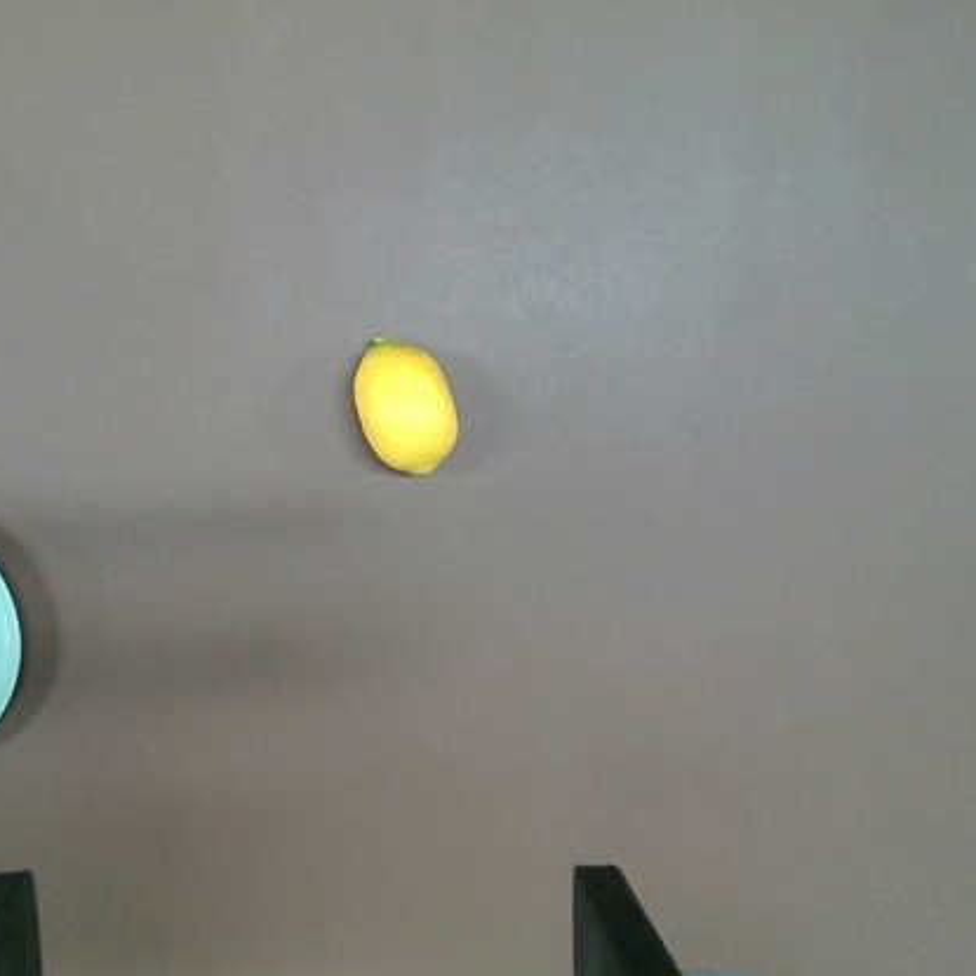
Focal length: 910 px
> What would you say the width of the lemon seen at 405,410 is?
5.8 cm
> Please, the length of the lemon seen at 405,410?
9.3 cm
